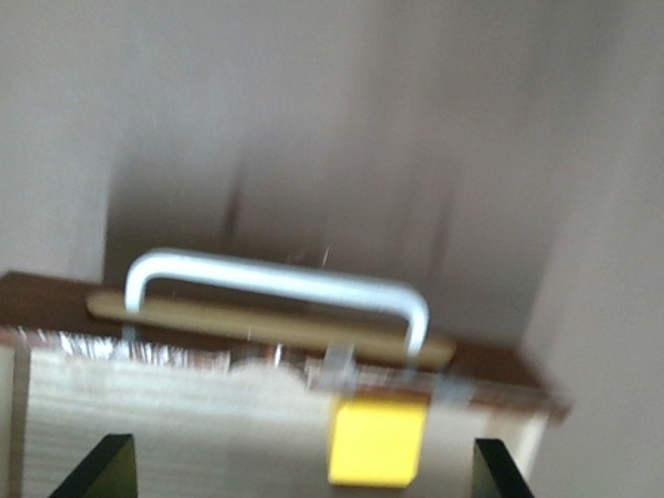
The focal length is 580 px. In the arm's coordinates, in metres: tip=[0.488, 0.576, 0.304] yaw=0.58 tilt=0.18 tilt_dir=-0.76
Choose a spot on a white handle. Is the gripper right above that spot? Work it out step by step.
White handle: pixel (292, 282)
Going straight down, the gripper lands at: (313, 209)
Gap right in the image ≈ -0.012 m
Gap up in the image ≈ -0.007 m
Image right, in the arm's axes = (cos(yaw), sin(yaw)) = (cos(0.58), sin(0.58)) = (0.836, 0.548)
Image up, in the arm's axes = (-sin(yaw), cos(yaw)) = (-0.548, 0.836)
Move = gap right × image right + gap up × image up = -0.012 × (0.836, 0.548) + (-0.007) × (-0.548, 0.836) = (-0.006, -0.012) m
New position = tip + move = (0.488, 0.576) + (-0.006, -0.012) = (0.482, 0.564) m
Distance to move = √((-0.006)² + (-0.012)²) = 0.013 m
Lined up (within 0.02 m)? 0.013 < 0.02, so yes
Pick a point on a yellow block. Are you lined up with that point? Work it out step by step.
Yellow block: pixel (375, 433)
Going straight down, the gripper lands at: (313, 209)
Gap right in the image ≈ 0.035 m
Gap up in the image ≈ -0.108 m
Image right, in the arm's axes = (cos(yaw), sin(yaw)) = (cos(0.58), sin(0.58)) = (0.836, 0.548)
Image up, in the arm's axes = (-sin(yaw), cos(yaw)) = (-0.548, 0.836)
Move = gap right × image right + gap up × image up = 0.035 × (0.836, 0.548) + (-0.108) × (-0.548, 0.836) = (0.088, -0.071) m
New position = tip + move = (0.488, 0.576) + (0.088, -0.071) = (0.576, 0.505) m
Distance to move = √(0.088² + (-0.071)²) = 0.113 m
Lined up (within 0.02 m)? 0.113 ≥ 0.02, so no
